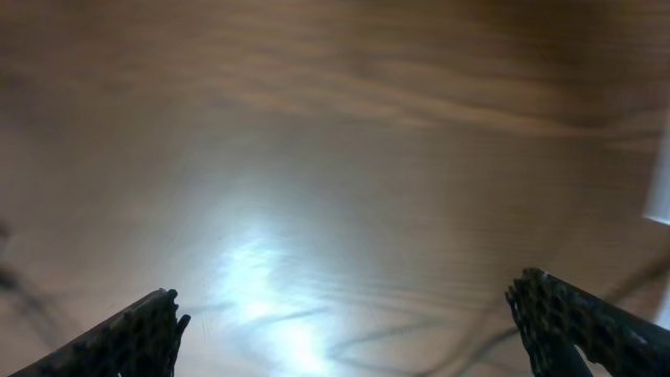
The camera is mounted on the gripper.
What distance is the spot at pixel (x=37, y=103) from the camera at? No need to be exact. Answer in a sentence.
The distance from the camera to the spot at pixel (x=37, y=103) is 28 centimeters.
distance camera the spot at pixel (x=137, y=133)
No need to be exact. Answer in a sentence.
The estimated depth of the spot at pixel (x=137, y=133) from the camera is 29 centimeters.
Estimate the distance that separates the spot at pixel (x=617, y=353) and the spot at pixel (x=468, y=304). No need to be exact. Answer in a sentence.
The spot at pixel (x=617, y=353) and the spot at pixel (x=468, y=304) are 28 centimeters apart.
